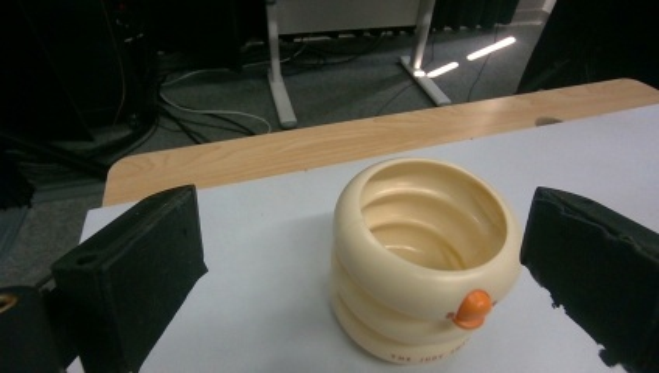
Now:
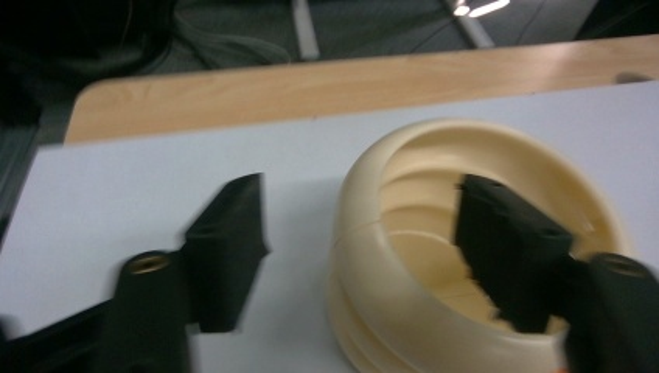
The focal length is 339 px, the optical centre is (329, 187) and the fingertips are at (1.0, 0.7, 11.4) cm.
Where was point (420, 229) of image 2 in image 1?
[396, 243]
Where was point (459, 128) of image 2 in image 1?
[408, 162]
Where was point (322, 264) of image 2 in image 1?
[326, 274]
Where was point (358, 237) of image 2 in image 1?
[350, 230]
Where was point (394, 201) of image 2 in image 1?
[373, 220]
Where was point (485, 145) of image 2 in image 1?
[428, 173]
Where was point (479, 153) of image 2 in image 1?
[425, 179]
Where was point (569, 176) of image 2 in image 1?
[481, 188]
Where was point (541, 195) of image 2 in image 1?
[471, 205]
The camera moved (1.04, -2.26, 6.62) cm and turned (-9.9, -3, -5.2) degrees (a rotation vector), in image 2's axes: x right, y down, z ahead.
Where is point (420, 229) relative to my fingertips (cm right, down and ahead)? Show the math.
Same point in image 1: (396, 243)
Lens distortion: small
Without the rotation = (396, 243) rotated by (9.9, 3, 5.2) degrees = (411, 191)
Parallax in y = 191 - 229 = -38 px
Pixels from centre = 191 - 187 = 4 px
Depth = (focal length · move down - pixels from centre · move ahead) / parallax = (339 · (-2.26) - 4 · 6.62) / (-38) = (-766.14 - 26.48) / (-38) = -792.62 / (-38) = 20.9 cm
Right of the camera = (x - centre x) · depth / focal length = (420 - 329) · 20.9 / 339 = 5.6 cm
Down from the camera = (y - centre y) · depth / focal length = (229 - 187) · 20.9 / 339 = 2.6 cm
Offset = (right, down, depth) - fingertips = (5.6, 2.6, 20.9) - (1.0, 0.7, 11.4) = (4.6, 1.9, 9.5) cm
Would closing now pinch that exact spot? no
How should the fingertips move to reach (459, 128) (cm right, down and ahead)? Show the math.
Same point in image 1: (408, 162)
Lens distortion: small
Without the rotation = (408, 162) rotated by (9.9, 3, 5.2) degrees = (434, 110)
Parallax in x = 434 - 459 = -25 px
Pixels from centre = 434 - 329 = 105 px
Depth = (focal length · move right - pixels from centre · move ahead) / parallax = (339 · 1.04 - 105 · 6.62) / (-25) = (352.56 - 695.1) / (-25) = -342.54 / (-25) = 13.7 cm
Right of the camera = (x - centre x) · depth / focal length = (459 - 329) · 13.7 / 339 = 5.3 cm
Down from the camera = (y - centre y) · depth / focal length = (128 - 187) · 13.7 / 339 = -2.4 cm
Offset = (right, down, depth) - fingertips = (5.3, -2.4, 13.7) - (1.0, 0.7, 11.4) = (4.3, -3.1, 2.3) cm
Would closing now pinch that exact spot? no
